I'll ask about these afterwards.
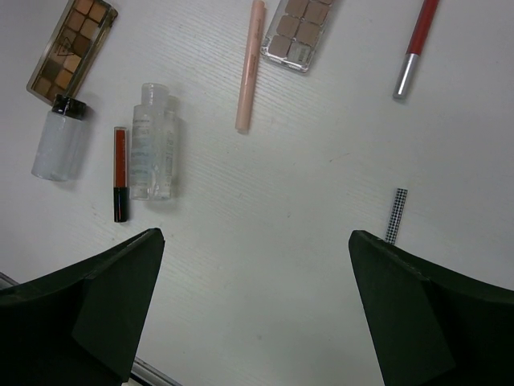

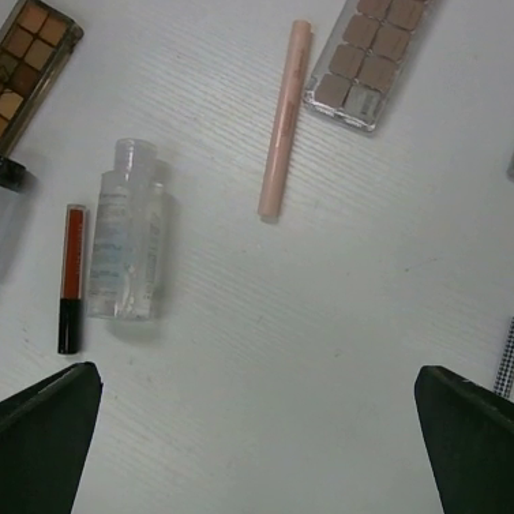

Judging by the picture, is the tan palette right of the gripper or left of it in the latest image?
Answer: left
